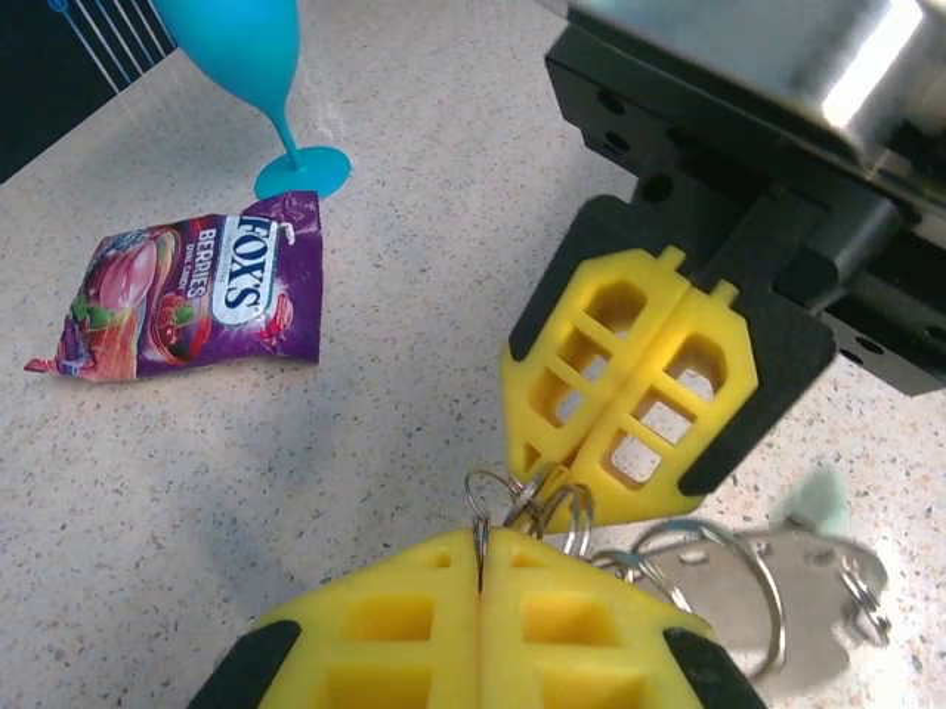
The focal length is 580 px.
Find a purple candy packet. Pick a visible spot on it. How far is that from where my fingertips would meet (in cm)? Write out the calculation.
Where the fingertips would meet: at (480, 564), depth ≈ 9.3 cm
Purple candy packet: at (198, 291), depth ≈ 32.8 cm
Forward = object depth - fingertip depth = 32.8 - 9.3 = 23.5 cm
Right of the fingertips ≈ -15.8 cm
Down from the fingertips ≈ -7.0 cm
Total distance = sqrt(forward^2 + right^2 + down^2) = sqrt(23.5^2 + (-15.8)^2 + (-7.0)^2) = 29.2 cm
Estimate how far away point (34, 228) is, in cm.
44.7
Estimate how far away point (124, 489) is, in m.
0.291
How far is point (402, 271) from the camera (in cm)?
36.3
